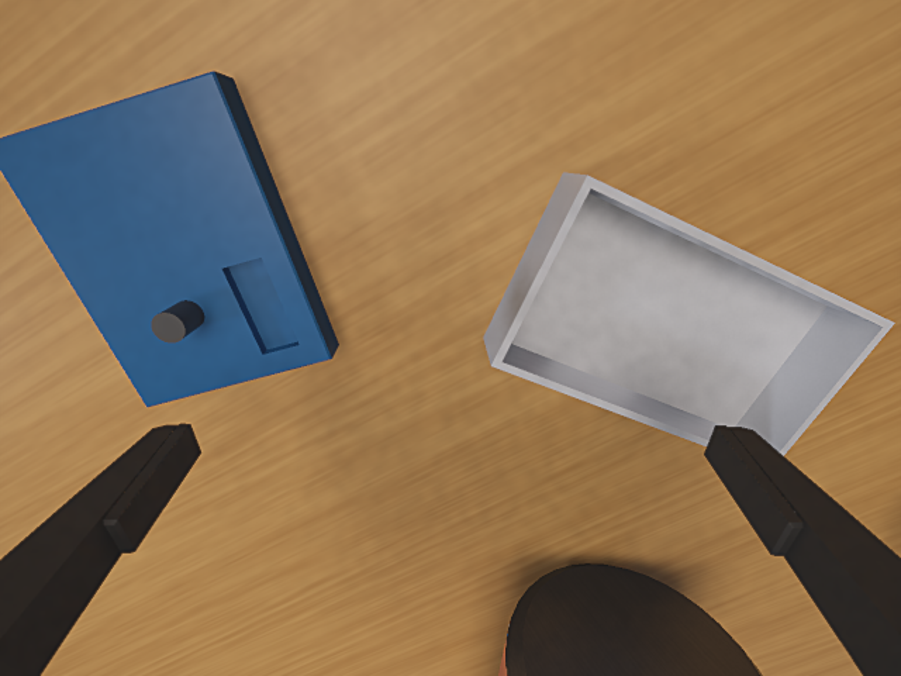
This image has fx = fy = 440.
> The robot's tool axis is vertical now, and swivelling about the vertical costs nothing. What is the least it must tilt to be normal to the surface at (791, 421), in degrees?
89
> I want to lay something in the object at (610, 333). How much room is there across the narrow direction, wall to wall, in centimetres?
4.3
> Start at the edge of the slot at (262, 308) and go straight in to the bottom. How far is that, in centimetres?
0.3
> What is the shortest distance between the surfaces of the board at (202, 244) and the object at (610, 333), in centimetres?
4.0
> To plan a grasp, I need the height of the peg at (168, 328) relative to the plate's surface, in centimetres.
0.9
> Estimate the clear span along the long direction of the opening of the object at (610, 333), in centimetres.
8.1
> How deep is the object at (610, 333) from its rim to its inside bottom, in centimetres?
1.6
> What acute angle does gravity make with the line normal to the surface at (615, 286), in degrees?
0
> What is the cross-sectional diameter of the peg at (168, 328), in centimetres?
0.7
